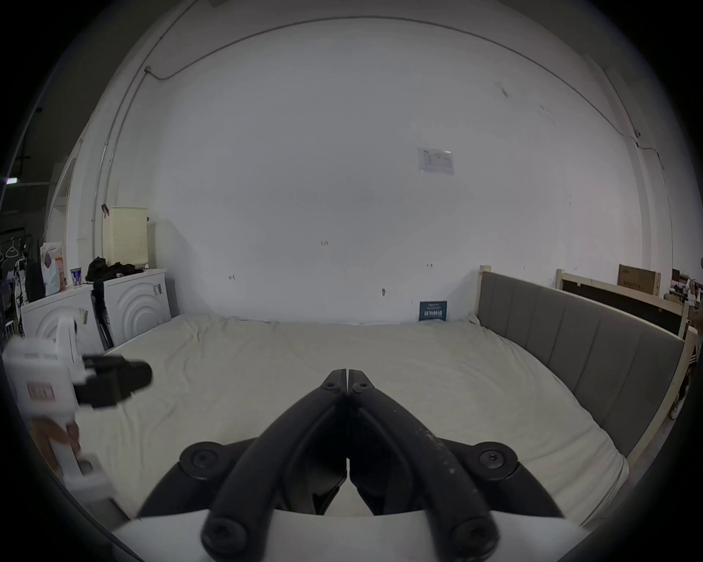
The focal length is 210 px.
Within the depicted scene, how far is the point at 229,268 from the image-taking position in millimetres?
1228

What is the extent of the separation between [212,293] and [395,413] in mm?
1562

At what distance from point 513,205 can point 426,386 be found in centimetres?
130.6

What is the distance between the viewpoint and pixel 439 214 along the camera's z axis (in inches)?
44.12

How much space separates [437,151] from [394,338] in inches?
44.47

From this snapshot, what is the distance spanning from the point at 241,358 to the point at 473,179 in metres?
1.585

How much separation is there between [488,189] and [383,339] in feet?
3.737

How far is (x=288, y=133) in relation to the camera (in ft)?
3.483

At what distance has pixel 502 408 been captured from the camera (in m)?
0.412

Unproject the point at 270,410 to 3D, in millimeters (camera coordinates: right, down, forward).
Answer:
(-225, 359, 478)

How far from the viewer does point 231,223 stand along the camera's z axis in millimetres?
1178

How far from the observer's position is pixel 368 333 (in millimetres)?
1029

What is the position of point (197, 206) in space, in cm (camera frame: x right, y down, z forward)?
(-110.9, -53.8, 116.8)

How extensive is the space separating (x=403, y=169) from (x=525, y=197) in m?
0.920

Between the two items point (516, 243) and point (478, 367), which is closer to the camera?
point (478, 367)

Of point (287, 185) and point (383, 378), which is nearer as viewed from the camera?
point (383, 378)

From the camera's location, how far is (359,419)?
7.4cm

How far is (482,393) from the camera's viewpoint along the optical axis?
19.45 inches

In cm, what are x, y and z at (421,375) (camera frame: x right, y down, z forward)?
(24.0, 32.3, 64.1)

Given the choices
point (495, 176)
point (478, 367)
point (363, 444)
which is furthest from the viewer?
point (495, 176)

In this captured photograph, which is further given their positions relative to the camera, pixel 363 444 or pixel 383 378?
pixel 383 378

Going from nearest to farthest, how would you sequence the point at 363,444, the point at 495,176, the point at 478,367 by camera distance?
1. the point at 363,444
2. the point at 478,367
3. the point at 495,176

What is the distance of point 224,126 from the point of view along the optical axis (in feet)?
3.431
